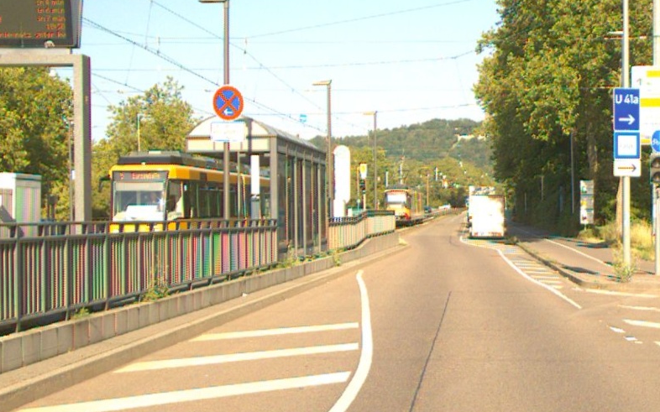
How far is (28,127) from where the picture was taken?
80903 millimetres

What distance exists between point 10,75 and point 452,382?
5.93 metres

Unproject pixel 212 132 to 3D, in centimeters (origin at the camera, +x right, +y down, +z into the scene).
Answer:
(-237, -142, 2798)

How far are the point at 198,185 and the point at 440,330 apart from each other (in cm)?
3002

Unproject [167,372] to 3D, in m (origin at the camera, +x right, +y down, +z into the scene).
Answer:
(-1.67, 1.66, 14.46)

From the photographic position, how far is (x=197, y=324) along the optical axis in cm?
1904

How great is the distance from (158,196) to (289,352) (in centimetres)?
3114

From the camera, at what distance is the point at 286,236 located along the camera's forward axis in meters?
28.8

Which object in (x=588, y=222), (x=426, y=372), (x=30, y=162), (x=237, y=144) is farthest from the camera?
(x=30, y=162)

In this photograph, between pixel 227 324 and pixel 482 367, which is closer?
pixel 482 367

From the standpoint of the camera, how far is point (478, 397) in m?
12.4

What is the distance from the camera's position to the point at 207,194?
51.8 m

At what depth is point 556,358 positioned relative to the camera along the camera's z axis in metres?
15.8

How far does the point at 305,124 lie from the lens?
212ft

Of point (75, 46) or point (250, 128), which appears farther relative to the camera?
point (250, 128)

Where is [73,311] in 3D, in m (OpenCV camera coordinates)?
(-2.59, 1.03, 14.28)

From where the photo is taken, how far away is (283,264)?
2853 cm

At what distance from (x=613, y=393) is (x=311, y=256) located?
66.4ft

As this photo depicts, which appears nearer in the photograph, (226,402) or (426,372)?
(226,402)

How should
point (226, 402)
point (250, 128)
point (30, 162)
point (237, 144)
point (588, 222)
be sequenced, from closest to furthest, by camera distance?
point (226, 402)
point (237, 144)
point (250, 128)
point (588, 222)
point (30, 162)

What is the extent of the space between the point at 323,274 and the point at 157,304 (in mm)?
16121

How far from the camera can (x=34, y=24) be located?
50.4 feet

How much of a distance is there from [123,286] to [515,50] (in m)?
61.9
